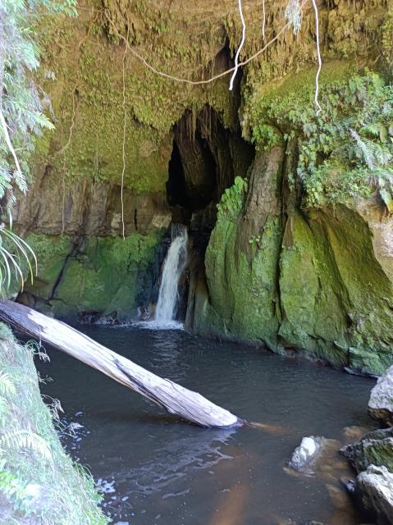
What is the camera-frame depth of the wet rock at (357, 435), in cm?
469.1
